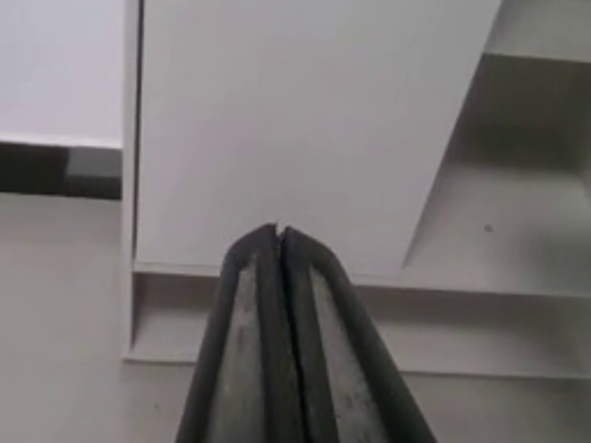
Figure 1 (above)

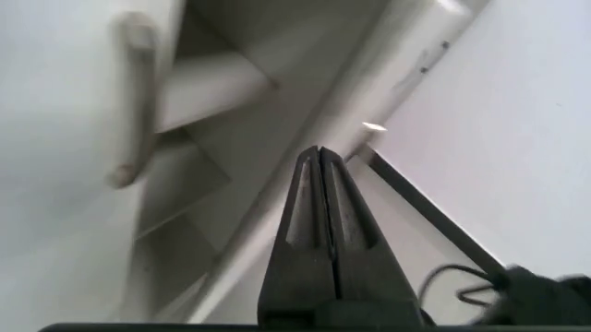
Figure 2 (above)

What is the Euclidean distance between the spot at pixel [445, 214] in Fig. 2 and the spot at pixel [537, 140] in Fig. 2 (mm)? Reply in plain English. Measured point to point, the spot at pixel [445, 214] in Fig. 2 and the spot at pixel [537, 140] in Fig. 2 are 412 mm apart.
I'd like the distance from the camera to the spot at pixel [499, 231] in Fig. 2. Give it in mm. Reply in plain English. The z-distance from the camera to the spot at pixel [499, 231] in Fig. 2 is 1129 mm.
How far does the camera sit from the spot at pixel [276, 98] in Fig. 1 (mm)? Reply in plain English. The spot at pixel [276, 98] in Fig. 1 appears at a camera distance of 501 mm.
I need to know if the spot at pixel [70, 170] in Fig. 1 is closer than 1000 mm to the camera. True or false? True.
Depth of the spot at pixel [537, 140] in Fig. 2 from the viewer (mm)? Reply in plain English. The spot at pixel [537, 140] in Fig. 2 is at a depth of 962 mm.
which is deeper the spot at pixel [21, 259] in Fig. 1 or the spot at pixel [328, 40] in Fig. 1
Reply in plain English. Depth comparison of the spot at pixel [21, 259] in Fig. 1 and the spot at pixel [328, 40] in Fig. 1: the farther is the spot at pixel [21, 259] in Fig. 1.
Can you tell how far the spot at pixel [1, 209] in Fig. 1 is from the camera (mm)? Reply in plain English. The photo places the spot at pixel [1, 209] in Fig. 1 at a depth of 764 mm.
